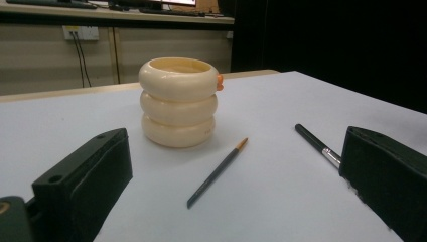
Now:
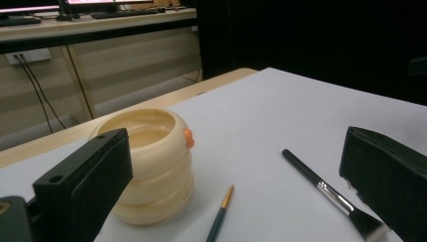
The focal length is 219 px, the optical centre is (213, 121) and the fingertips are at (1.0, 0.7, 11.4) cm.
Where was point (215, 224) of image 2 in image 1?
[228, 157]
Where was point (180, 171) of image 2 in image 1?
[206, 109]
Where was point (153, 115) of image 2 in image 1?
[191, 65]
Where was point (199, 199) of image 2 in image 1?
[217, 142]
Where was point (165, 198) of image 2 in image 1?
[189, 128]
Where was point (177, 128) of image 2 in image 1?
[211, 71]
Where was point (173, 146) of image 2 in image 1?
[204, 82]
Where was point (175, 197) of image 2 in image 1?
[198, 130]
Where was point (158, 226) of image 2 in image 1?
[178, 151]
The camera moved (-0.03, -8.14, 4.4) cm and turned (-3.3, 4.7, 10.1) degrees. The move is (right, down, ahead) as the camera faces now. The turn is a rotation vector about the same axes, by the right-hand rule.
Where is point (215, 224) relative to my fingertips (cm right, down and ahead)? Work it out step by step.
Match in image 1: (228, 157)
Lens distortion: small
Without the rotation = (228, 157) rotated by (3.3, -4.7, -10.1) degrees = (215, 143)
Disparity in y = 143 − 224 = -81 px
Pixels from centre = 143 − 121 = 22 px
Depth = (focal length × move down − pixels from centre × move ahead) ÷ disparity = (219 × (-8.14) − 22 × 4.4) ÷ (-81) = (-1782.66 − 96.8) ÷ (-81) = -1879.46 ÷ (-81) = 23.2 cm
Right of the camera = (x − centre x) × depth ÷ focal length = (215 − 213) × 23.2 ÷ 219 = 0.2 cm
Down from the camera = (y − centre y) × depth ÷ focal length = (224 − 121) × 23.2 ÷ 219 = 10.9 cm
Offset = (right, down, depth) − fingertips = (0.2, 10.9, 23.2) − (1.0, 0.7, 11.4) = (-0.8, 10.2, 11.8) cm
Would the fingertips close on that exact spot? no
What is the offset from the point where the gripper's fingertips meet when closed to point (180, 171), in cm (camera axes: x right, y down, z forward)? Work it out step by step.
Match in image 1: (206, 109)
Lens distortion: small
Without the rotation = (206, 109) rotated by (3.3, -4.7, -10.1) degrees = (185, 99)
Disparity in y = 99 − 171 = -72 px
Pixels from centre = 99 − 121 = -22 px
Depth = (focal length × move down − pixels from centre × move ahead) ÷ disparity = (219 × (-8.14) − (-22) × 4.4) ÷ (-72) = (-1782.66 − (-96.8)) ÷ (-72) = -1685.86 ÷ (-72) = 23.4 cm
Right of the camera = (x − centre x) × depth ÷ focal length = (180 − 213) × 23.4 ÷ 219 = -3.5 cm
Down from the camera = (y − centre y) × depth ÷ focal length = (171 − 121) × 23.4 ÷ 219 = 5.3 cm
Offset = (right, down, depth) − fingertips = (-3.5, 5.3, 23.4) − (1.0, 0.7, 11.4) = (-4.5, 4.6, 12.0) cm
Would the fingertips close on that exact spot? no
